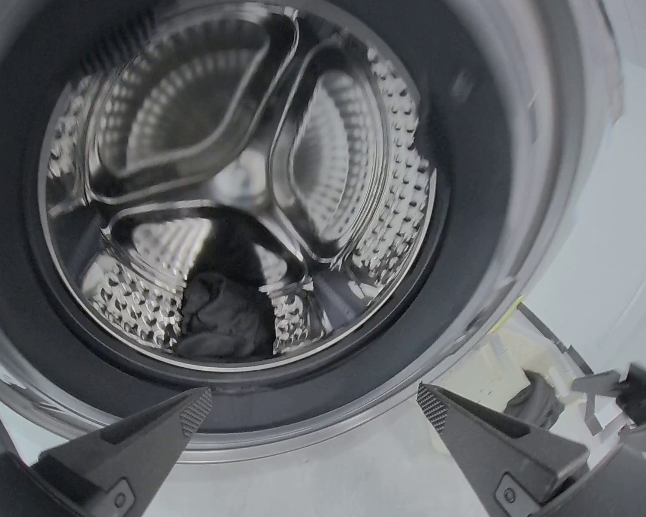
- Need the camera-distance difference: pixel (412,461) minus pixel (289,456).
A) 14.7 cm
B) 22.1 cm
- A
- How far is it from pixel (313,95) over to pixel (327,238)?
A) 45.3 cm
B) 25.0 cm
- B
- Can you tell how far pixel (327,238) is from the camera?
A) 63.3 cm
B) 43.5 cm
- B
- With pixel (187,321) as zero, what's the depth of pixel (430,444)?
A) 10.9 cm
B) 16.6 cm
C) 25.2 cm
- B
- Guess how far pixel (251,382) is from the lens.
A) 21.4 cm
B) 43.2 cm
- A
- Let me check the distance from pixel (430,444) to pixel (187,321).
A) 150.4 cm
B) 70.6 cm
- B
